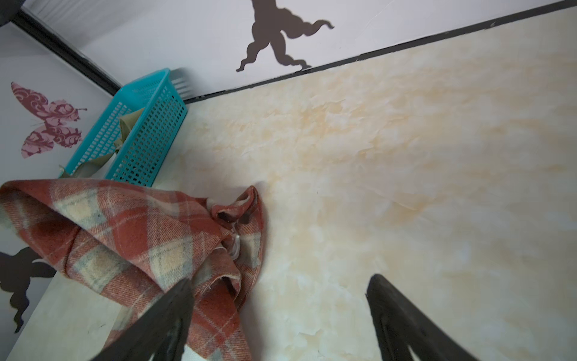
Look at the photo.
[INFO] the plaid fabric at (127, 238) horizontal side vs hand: left
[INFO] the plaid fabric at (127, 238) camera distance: 230 mm
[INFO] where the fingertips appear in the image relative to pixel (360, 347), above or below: above
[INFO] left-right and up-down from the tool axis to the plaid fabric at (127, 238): 178 mm to the left; 75 mm down
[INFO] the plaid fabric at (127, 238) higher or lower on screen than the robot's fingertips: higher
